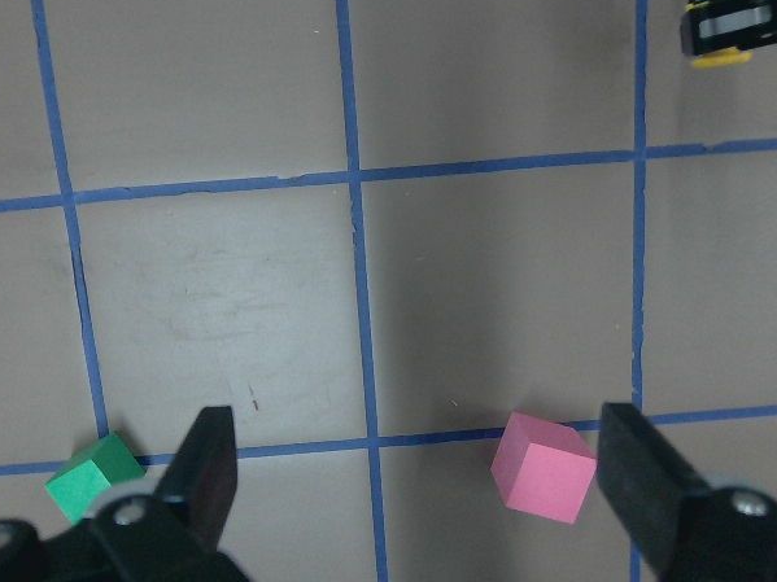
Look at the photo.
Determine how far the end effector tips are from the pink cube near (545, 464). Give it in cm.
37.0 cm
Determine how far the end effector tips are from the green cube near (107, 464). Give it in cm.
43.5 cm
